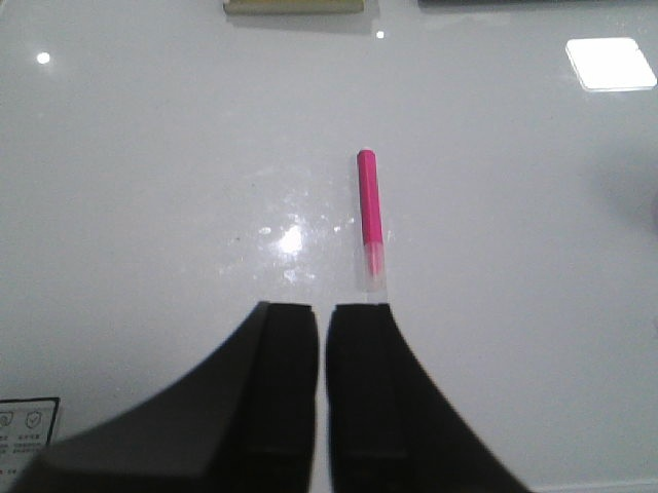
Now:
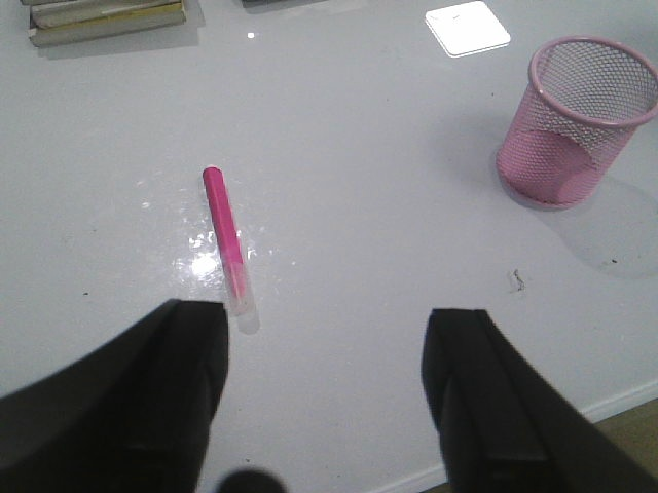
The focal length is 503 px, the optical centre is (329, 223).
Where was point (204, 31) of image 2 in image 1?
[377, 22]
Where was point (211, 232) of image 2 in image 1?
[357, 208]
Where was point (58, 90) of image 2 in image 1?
[240, 55]
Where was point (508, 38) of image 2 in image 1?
out of view
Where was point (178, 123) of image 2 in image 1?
[341, 104]
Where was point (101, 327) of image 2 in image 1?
[247, 271]
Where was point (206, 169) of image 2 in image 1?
[362, 151]
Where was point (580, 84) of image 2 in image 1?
out of view
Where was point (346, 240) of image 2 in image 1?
[487, 246]
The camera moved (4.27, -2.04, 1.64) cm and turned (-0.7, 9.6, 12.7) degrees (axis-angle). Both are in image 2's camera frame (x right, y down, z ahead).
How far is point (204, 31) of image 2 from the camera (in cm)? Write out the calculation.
In image 1: (377, 22)
Lens distortion: small
Without the rotation = (377, 22) rotated by (0.7, -9.6, -12.7) degrees = (247, 17)
Shift in x = 247 − 204 = 43 px
Pixels from centre = 247 − 329 = -82 px
Depth = (focal length × move right − pixels from centre × move ahead) / shift = (503 × 4.27 − (-82) × 1.64) / 43 = (2147.81 − (-134.48)) / 43 = 2282.29 / 43 = 53.1 cm
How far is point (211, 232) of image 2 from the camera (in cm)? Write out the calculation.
In image 1: (357, 208)
Lens distortion: small
Without the rotation = (357, 208) rotated by (0.7, -9.6, -12.7) degrees = (268, 205)
Shift in x = 268 − 211 = 57 px
Pixels from centre = 268 − 329 = -61 px
Depth = (focal length × move right − pixels from centre × move ahead) / shift = (503 × 4.27 − (-61) × 1.64) / 57 = (2147.81 − (-100.04)) / 57 = 2247.85 / 57 = 39.4 cm
